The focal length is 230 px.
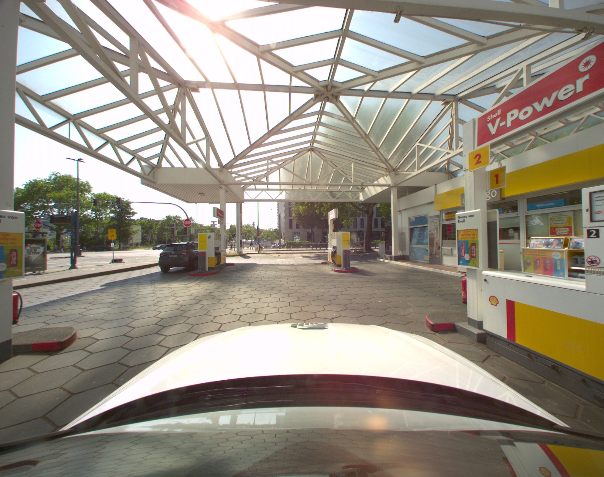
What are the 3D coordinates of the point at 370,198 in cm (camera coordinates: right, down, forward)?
(543, -320, 1911)

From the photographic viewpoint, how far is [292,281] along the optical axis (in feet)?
26.3

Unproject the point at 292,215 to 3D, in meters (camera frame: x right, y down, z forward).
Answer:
(-4.88, -7.32, 77.67)

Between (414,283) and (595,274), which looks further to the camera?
(414,283)

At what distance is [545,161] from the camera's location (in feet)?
22.2

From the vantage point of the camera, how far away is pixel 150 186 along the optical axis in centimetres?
1378

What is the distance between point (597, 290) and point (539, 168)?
7220 mm

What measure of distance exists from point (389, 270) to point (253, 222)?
49.5 m

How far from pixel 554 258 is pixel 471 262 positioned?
959 millimetres

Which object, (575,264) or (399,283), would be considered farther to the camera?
(399,283)

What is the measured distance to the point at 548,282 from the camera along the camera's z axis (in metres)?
2.37

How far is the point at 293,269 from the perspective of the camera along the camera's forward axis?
38.7 ft

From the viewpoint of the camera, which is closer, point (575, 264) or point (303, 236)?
point (575, 264)

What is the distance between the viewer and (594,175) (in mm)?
5704

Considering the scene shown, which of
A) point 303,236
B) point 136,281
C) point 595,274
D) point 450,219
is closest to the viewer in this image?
point 595,274

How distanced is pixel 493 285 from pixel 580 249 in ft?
3.34

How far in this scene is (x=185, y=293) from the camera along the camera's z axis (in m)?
6.55

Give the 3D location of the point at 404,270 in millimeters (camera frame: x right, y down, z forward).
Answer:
(4598, 1555, 10530)

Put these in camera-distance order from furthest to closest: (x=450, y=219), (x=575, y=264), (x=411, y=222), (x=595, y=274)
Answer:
1. (x=411, y=222)
2. (x=450, y=219)
3. (x=575, y=264)
4. (x=595, y=274)

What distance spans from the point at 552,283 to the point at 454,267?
9.58 meters

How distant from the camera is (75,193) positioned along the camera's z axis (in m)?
52.5

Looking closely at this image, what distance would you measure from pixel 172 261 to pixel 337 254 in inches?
325

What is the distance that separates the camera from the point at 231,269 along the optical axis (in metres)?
12.2
